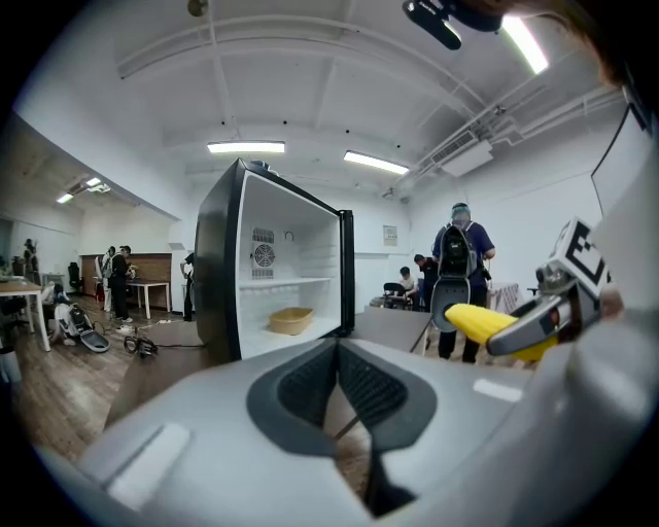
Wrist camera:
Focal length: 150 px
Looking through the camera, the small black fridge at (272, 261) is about 585 mm away.
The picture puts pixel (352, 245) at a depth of 607 mm.
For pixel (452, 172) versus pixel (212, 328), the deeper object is pixel (452, 172).
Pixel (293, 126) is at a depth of 2148 mm.
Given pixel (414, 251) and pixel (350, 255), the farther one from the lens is pixel (414, 251).
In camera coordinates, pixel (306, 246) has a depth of 678 mm.
